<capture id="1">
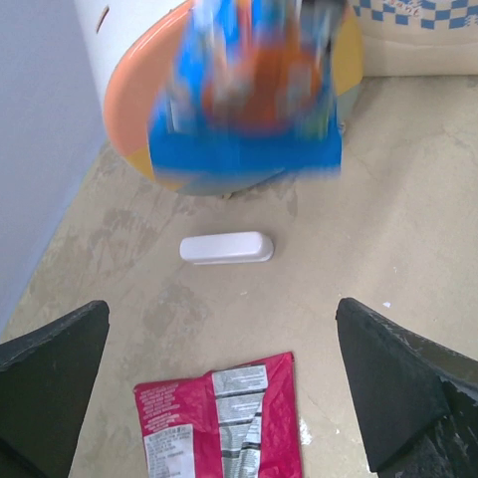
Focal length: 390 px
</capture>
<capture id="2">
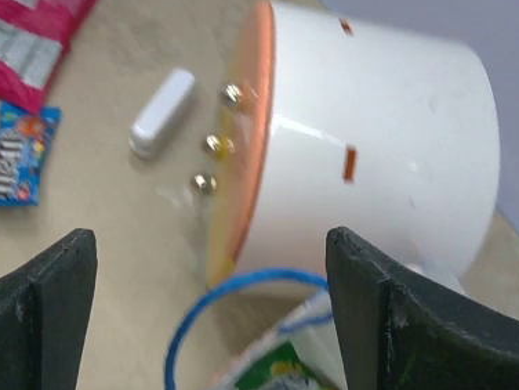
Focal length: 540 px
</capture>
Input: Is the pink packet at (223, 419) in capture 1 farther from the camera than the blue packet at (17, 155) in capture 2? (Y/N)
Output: N
